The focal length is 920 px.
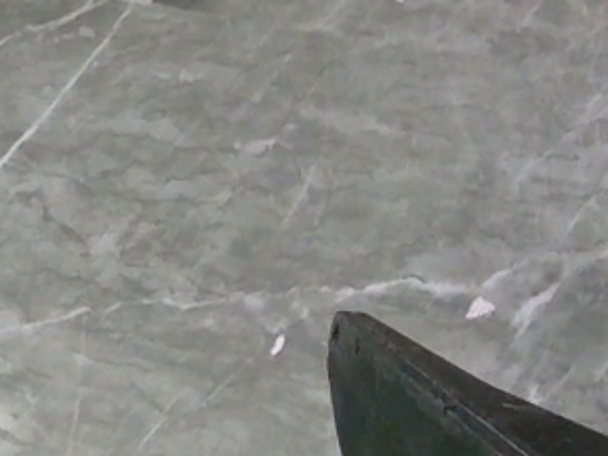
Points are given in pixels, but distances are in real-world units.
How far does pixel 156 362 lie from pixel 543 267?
0.149 metres

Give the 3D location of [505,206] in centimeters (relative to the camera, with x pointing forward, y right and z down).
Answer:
(36.5, 7.2, -0.8)

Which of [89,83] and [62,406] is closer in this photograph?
[62,406]

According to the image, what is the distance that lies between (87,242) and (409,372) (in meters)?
0.293

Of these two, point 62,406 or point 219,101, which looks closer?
point 62,406

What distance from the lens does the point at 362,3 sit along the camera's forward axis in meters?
0.400

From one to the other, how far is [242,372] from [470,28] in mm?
165

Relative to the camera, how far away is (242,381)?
0.361 metres

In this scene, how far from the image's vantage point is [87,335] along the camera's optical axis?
378 millimetres

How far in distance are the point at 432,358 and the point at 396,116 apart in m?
0.266

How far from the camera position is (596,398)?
341 mm

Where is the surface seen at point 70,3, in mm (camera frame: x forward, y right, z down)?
(429, -112, -109)

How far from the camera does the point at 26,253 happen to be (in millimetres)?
395

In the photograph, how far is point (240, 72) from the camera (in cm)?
40.1

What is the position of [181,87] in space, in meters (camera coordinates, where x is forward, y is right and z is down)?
(0.404, -0.055, -0.063)

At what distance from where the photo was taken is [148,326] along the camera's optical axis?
37.4cm

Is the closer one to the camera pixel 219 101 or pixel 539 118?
pixel 539 118

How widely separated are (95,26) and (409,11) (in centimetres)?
14.2

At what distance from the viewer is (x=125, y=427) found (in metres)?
0.364

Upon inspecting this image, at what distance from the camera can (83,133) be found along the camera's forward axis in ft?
1.333
